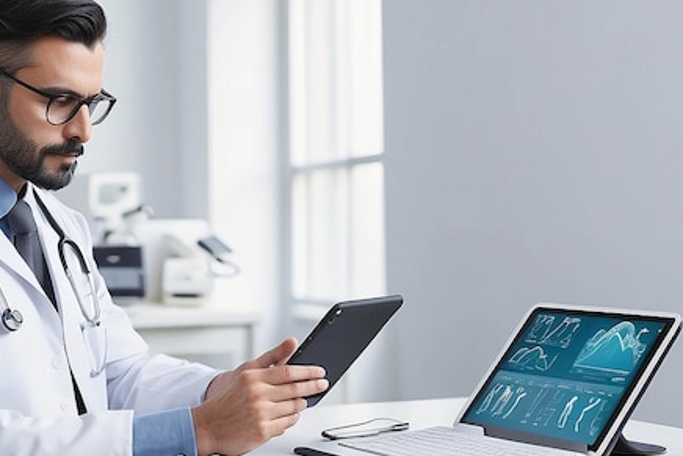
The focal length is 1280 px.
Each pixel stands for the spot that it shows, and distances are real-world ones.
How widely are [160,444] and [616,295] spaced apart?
1294 millimetres

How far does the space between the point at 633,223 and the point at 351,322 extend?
3.39 feet

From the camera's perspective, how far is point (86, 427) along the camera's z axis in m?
1.42

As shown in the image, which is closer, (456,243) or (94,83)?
(94,83)

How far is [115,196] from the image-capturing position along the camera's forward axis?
159 inches

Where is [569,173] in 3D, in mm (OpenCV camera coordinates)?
(458, -110, 2610)

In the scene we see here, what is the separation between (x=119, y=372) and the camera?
75.3 inches

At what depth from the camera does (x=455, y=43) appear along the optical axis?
9.94 ft

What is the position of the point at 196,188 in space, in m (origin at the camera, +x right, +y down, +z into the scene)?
(-0.51, -0.14, 4.48)

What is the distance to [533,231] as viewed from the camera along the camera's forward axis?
274cm

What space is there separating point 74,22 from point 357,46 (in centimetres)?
227

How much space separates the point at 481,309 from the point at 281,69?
68.3 inches

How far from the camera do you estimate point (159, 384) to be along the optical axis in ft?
6.05

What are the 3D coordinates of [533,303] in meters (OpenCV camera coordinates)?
(0.41, 0.16, 2.75)

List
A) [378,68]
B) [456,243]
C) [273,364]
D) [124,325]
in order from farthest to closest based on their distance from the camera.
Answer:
[378,68]
[456,243]
[124,325]
[273,364]

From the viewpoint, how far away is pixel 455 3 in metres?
3.03

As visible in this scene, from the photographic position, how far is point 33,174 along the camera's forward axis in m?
1.72

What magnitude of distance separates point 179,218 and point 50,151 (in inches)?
114

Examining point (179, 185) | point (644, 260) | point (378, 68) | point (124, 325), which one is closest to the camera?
point (124, 325)

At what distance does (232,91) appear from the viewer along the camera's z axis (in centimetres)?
434

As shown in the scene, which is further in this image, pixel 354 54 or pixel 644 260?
pixel 354 54

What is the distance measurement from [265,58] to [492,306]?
5.86 ft

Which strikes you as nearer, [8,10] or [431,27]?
[8,10]
